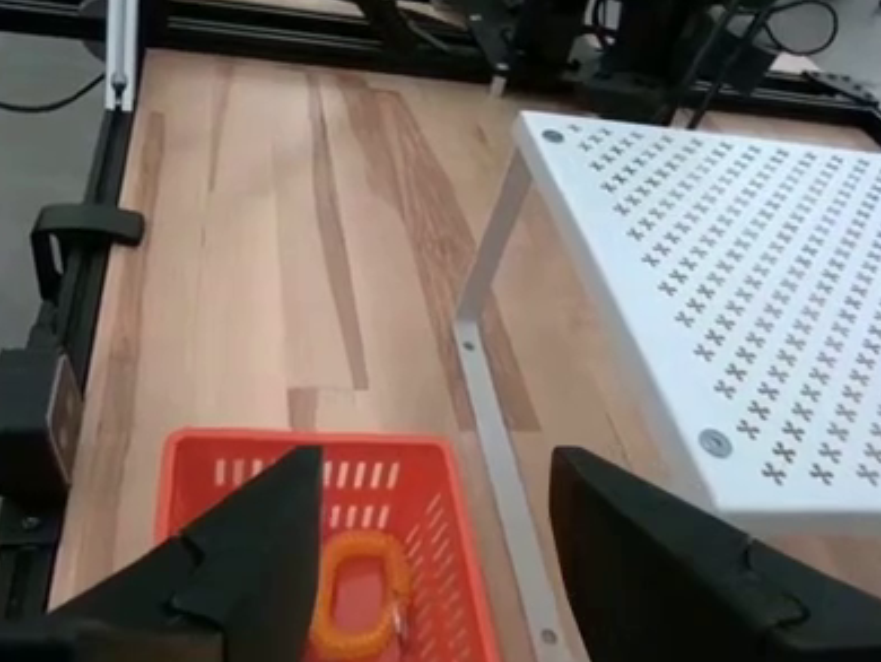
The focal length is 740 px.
Gripper needs to face the orange tray located at x=349, y=532. What's the shift across and up/down? A rough figure will do. Answer: 2 centimeters to the left, then 12 centimeters down
How far forward until the jaws are level with the orange tray located at x=349, y=532? A rough figure will do. Answer: About 16 centimeters
